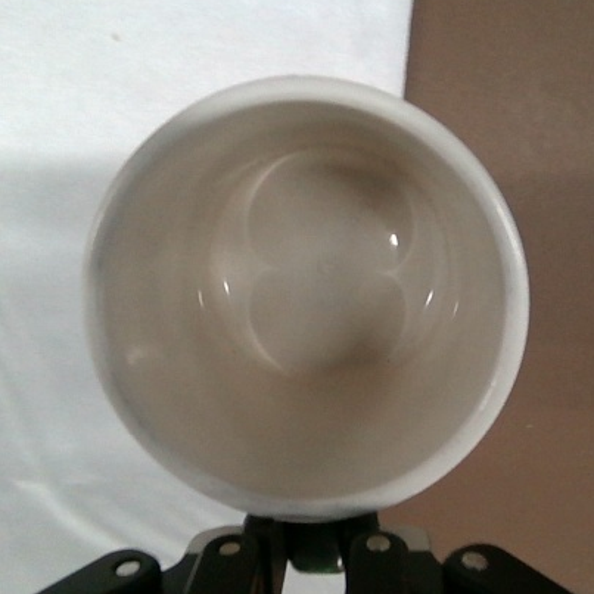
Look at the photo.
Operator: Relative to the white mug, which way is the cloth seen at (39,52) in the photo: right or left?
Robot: left
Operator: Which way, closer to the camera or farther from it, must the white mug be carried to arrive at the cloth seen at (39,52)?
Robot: farther
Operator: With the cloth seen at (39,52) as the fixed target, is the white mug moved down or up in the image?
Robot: up
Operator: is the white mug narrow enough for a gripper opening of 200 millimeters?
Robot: yes
